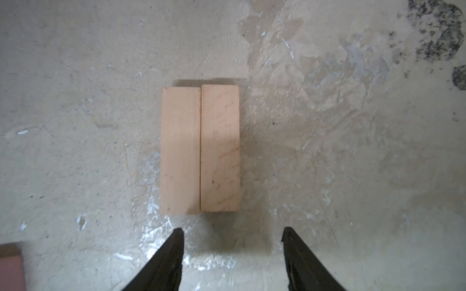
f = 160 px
<question>Are my finger tips less than 20 mm off from the tan planks at (200, 151)? Format: JSON</question>
<answer>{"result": false}</answer>
